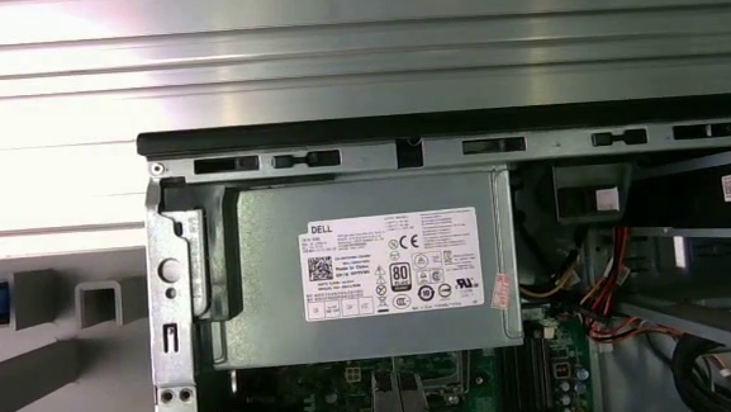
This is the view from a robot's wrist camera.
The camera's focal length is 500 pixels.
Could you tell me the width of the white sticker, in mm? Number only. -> 42
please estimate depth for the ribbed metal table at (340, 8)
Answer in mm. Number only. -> 383
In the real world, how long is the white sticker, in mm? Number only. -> 77
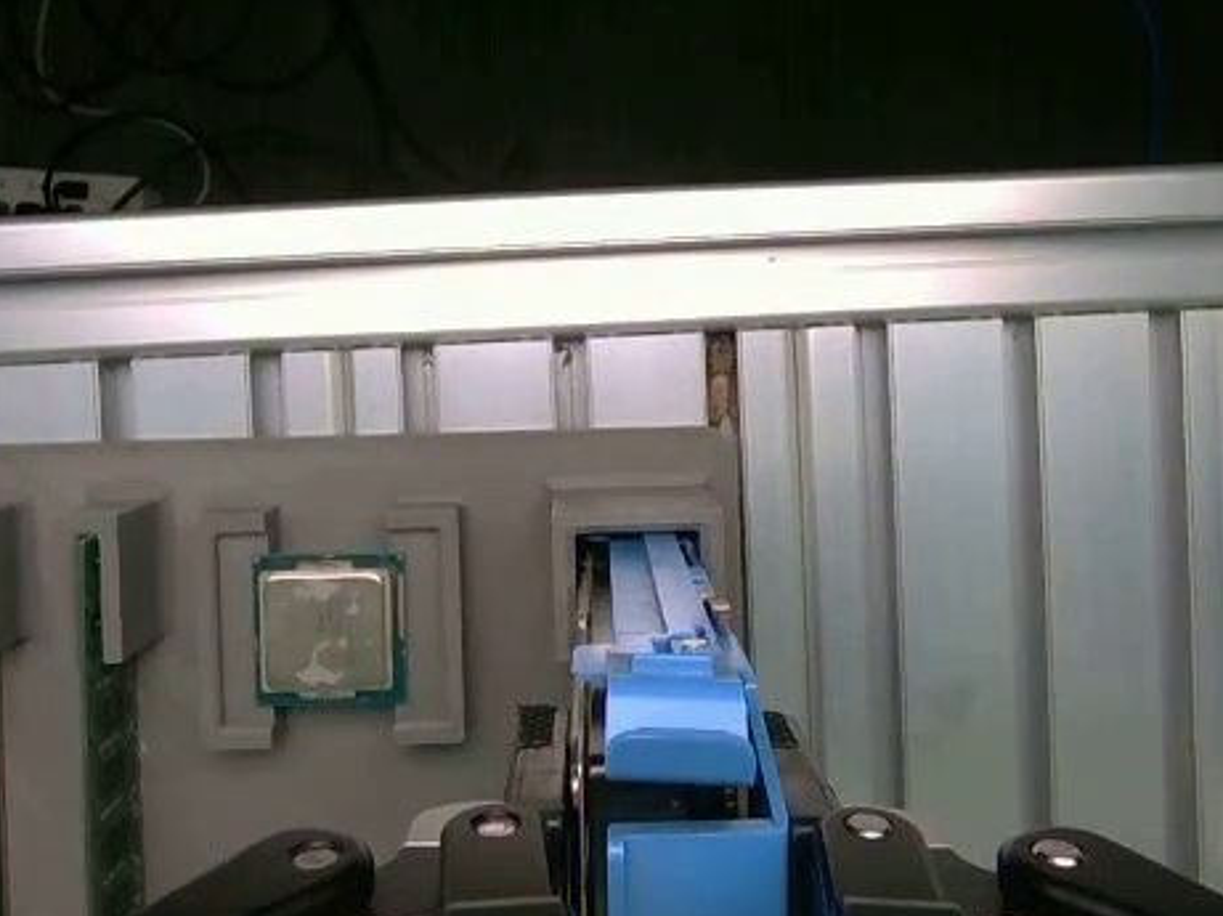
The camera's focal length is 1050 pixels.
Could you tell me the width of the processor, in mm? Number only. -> 36
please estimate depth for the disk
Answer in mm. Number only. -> 125
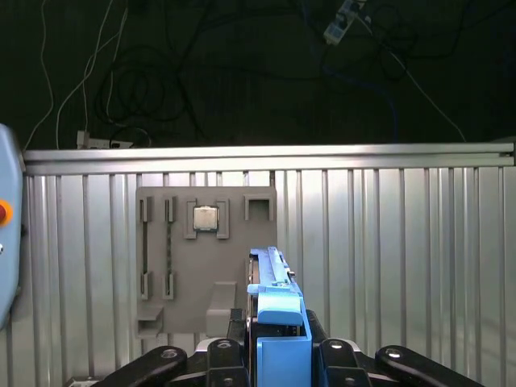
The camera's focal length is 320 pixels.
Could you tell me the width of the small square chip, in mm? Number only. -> 34
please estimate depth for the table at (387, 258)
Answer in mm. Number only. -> 485
